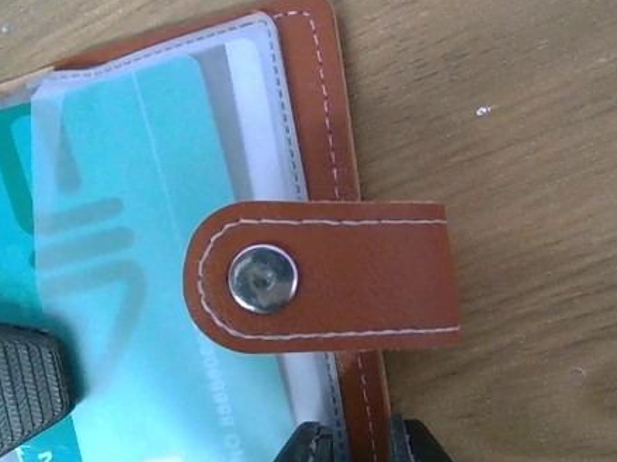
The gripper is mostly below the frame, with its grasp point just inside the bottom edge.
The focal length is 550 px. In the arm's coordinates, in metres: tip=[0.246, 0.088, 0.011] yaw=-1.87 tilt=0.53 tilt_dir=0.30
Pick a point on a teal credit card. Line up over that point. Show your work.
Teal credit card: pixel (70, 198)
Where the gripper would land: (362, 453)
Gap right in the picture ≈ -0.049 m
Gap up in the picture ≈ 0.046 m
Picture right, in the arm's axes = (cos(yaw), sin(yaw)) = (cos(-1.87), sin(-1.87)) = (-0.295, -0.956)
Picture up, in the arm's axes = (-sin(yaw), cos(yaw)) = (0.956, -0.295)
Move = gap right * picture right + gap up * picture up = -0.049 * (-0.295, -0.956) + 0.046 * (0.956, -0.295) = (0.058, 0.033) m
New position = tip + move = (0.246, 0.088) + (0.058, 0.033) = (0.304, 0.121) m
Distance to move = sqrt(0.058^2 + 0.033^2) = 0.067 m
Lined up before the move (within 0.02 m)? 0.067 >= 0.02, so no
